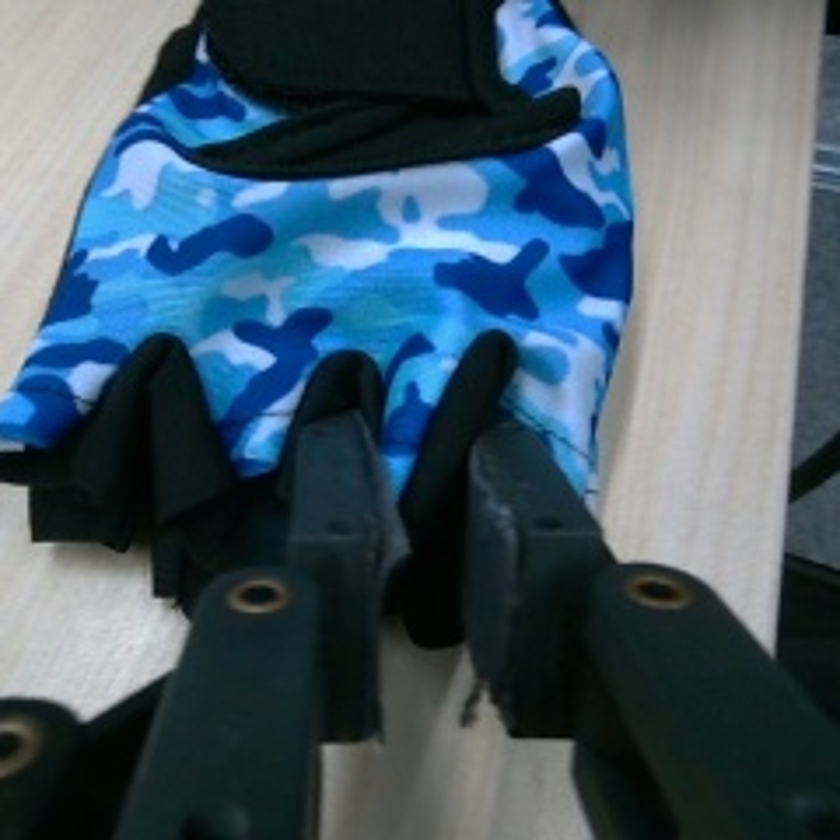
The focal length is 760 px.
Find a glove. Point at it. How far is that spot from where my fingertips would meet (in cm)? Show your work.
Where the fingertips would meet: at (414, 470), depth ≈ 11.4 cm
Glove: at (358, 190), depth ≈ 11.2 cm
Ahead = object depth - fingertip depth = 11.2 - 11.4 = -0.2 cm
Right of the fingertips ≈ -0.8 cm
Down from the fingertips ≈ -4.1 cm
Total distance = √(ahead² + right² + down²) = √((-0.2)² + (-0.8)² + (-4.1)²) = 4.2 cm
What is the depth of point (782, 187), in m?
0.147
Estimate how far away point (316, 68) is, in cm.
12.3
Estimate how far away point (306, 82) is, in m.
0.122
